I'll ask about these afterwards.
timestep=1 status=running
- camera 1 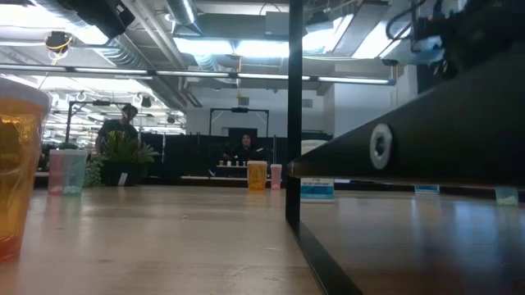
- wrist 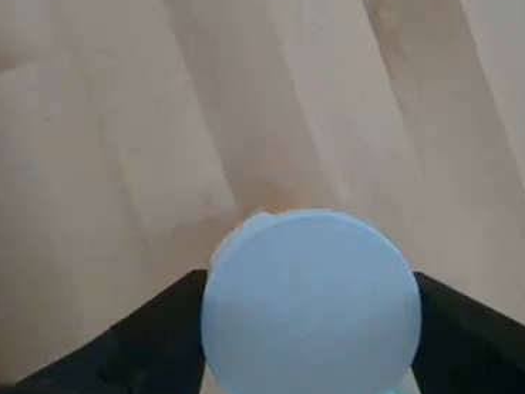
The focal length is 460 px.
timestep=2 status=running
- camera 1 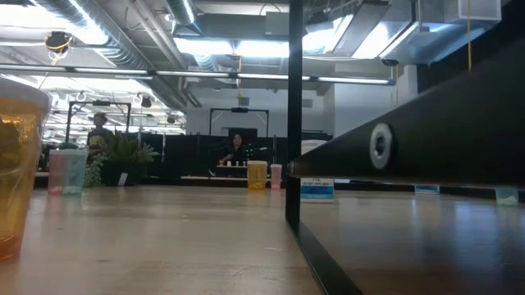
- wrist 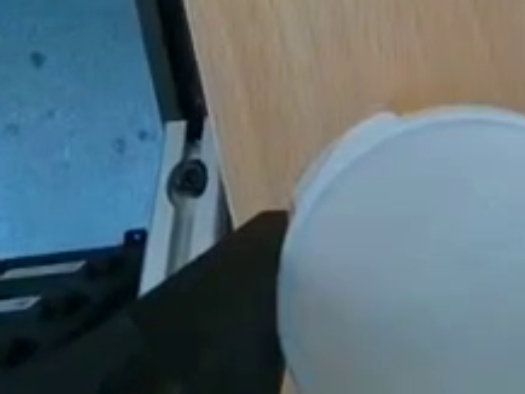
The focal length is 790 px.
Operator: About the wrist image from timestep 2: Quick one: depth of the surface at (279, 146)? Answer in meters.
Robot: The camera sees the surface at (279, 146) at a depth of 0.185 m.
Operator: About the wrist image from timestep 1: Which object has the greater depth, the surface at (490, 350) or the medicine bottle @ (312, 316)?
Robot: As for the surface at (490, 350) and the medicine bottle @ (312, 316), the farther away is the medicine bottle @ (312, 316).
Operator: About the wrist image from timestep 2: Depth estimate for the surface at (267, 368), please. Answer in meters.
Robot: Looking through the camera, the surface at (267, 368) is about 0.090 m away.
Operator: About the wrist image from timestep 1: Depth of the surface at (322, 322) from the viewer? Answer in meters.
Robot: The surface at (322, 322) is at a depth of 0.090 m.
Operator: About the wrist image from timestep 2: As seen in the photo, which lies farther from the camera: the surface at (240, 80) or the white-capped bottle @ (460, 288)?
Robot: Looking at the surface at (240, 80) and the white-capped bottle @ (460, 288), the one further back is the surface at (240, 80).
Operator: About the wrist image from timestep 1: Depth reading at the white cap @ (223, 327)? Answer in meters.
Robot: The distance from the camera to the white cap @ (223, 327) comes out to 0.090 m.
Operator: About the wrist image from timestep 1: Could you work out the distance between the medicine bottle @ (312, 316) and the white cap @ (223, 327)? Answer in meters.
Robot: The direct distance between the medicine bottle @ (312, 316) and the white cap @ (223, 327) works out to 0.017 m.
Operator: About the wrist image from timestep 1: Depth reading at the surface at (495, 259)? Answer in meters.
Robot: The surface at (495, 259) lies at roughly 0.235 m from the camera.
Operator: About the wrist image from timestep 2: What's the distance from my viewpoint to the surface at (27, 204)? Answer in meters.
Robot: The camera depth at the surface at (27, 204) is 1.228 m.
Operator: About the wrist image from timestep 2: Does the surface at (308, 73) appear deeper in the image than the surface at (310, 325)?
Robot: yes
